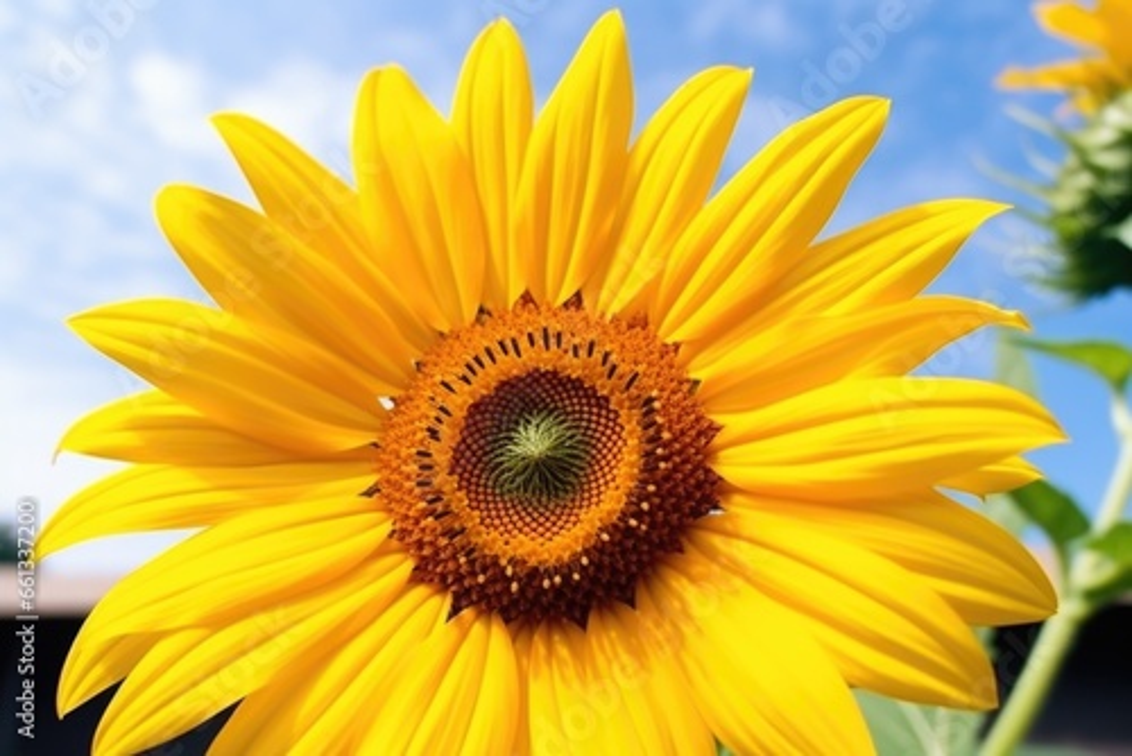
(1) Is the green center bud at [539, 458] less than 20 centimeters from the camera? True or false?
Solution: false
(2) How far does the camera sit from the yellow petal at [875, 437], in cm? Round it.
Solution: 36 centimeters
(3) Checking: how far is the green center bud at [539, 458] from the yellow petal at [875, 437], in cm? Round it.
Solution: 7 centimeters
